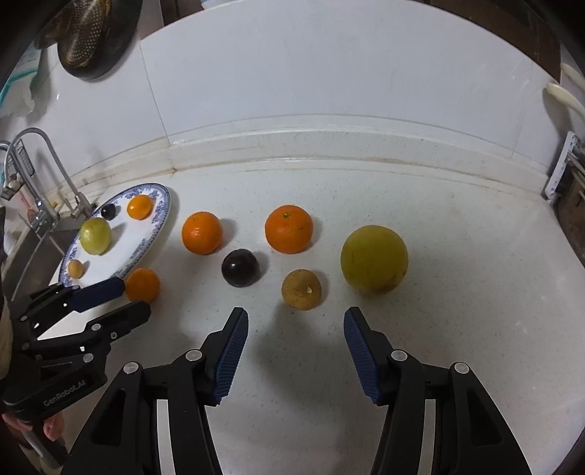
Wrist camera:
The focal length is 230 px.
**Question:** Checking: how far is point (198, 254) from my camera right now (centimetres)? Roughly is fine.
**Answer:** About 21 centimetres.

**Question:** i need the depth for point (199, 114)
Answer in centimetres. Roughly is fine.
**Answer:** About 27 centimetres.

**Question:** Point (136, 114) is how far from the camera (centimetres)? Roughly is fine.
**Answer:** About 26 centimetres.

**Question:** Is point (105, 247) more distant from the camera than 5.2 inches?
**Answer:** Yep.

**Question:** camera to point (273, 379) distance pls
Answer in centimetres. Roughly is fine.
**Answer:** About 13 centimetres.

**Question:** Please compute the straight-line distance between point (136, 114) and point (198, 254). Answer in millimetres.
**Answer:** About 295 millimetres.

